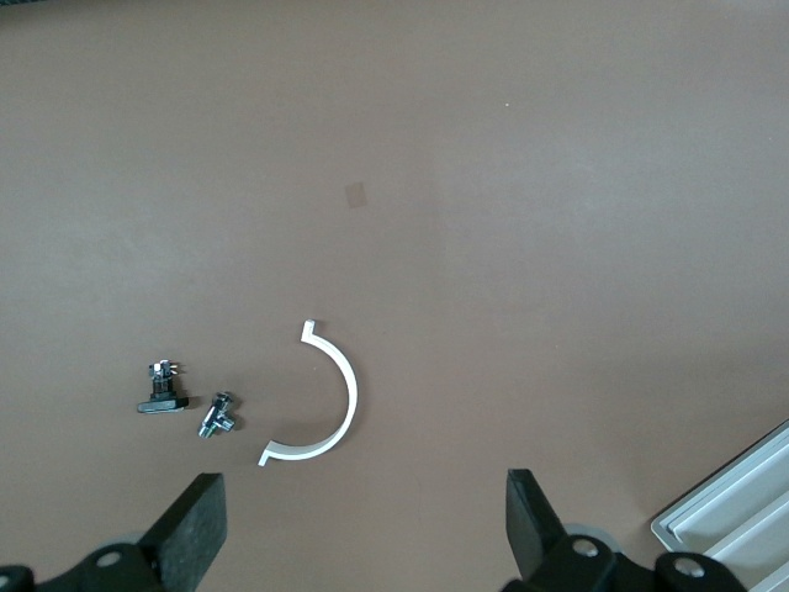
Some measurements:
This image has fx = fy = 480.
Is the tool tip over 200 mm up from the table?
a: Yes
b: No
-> a
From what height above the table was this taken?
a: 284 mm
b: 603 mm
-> b
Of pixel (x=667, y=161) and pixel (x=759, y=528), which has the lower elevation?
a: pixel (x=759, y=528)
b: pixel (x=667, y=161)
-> b
